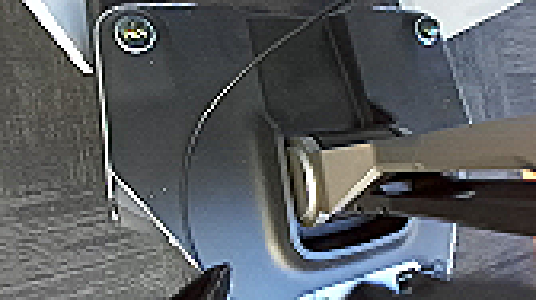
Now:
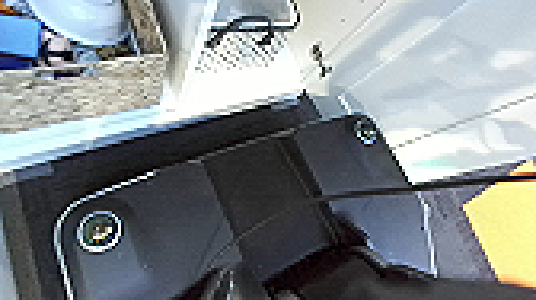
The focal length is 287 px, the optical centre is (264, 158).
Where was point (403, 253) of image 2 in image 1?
hidden
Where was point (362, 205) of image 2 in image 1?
[401, 99]
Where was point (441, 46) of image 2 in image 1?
out of view
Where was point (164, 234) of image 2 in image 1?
[194, 59]
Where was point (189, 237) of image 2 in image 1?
[217, 70]
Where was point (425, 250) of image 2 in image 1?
hidden
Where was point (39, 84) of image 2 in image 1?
out of view
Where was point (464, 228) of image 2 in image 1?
hidden
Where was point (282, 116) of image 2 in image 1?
hidden
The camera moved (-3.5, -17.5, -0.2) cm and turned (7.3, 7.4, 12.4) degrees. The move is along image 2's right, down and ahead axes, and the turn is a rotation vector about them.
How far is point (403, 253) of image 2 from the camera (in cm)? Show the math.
Match in image 1: hidden, so can't triangulate
Estimated depth ≈ 55.7 cm
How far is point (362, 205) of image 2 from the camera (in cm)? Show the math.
Match in image 1: (401, 99)
Lens distortion: small
Without the rotation = (401, 99) rotated by (-7.3, -7.4, -12.4) degrees = (345, 116)
Parallax in y = 116 − 205 = -89 px
Pixels from centre = 116 − 158 = -42 px
Depth = (focal length × move down − pixels from centre × move ahead) / parallax = (287 × (-17.5) − (-42) × (-0.2)) / (-89) = (-5022.5 − 8.4) / (-89) = -5030.9 / (-89) = 56.5 cm
